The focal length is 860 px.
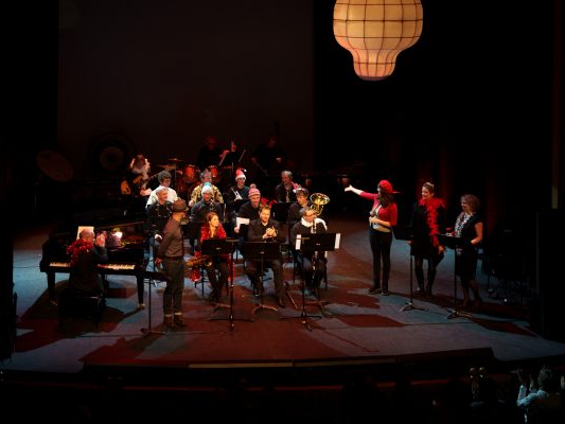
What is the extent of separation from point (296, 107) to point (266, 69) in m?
1.06

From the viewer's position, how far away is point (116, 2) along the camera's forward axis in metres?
18.2

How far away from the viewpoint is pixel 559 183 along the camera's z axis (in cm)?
1026

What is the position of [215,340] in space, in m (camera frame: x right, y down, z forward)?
(-0.80, 1.54, 10.23)

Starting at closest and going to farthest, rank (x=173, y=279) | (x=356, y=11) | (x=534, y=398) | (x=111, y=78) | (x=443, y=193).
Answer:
(x=534, y=398)
(x=356, y=11)
(x=173, y=279)
(x=443, y=193)
(x=111, y=78)

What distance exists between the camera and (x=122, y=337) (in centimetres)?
1039

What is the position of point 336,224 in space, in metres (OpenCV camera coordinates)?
(1.10, 0.25, 17.37)

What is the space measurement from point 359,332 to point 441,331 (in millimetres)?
1011

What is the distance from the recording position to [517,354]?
979cm

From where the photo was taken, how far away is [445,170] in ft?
49.8

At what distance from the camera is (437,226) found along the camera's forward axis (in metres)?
11.7

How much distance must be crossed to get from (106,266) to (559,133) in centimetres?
586

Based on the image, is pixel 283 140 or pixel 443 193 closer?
pixel 443 193

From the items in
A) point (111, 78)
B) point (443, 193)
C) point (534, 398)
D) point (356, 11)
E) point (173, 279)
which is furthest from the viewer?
point (111, 78)

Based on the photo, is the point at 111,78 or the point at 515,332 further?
the point at 111,78

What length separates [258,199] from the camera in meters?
12.6

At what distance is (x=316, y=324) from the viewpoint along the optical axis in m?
10.8

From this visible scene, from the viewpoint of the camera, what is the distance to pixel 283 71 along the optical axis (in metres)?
18.9

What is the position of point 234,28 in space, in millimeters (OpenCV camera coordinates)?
(-1036, -3994, 18635)

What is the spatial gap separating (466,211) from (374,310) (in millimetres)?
1787

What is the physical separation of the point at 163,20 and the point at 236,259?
6769mm

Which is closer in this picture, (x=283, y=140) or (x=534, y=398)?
(x=534, y=398)

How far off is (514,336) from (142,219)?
5.40 metres
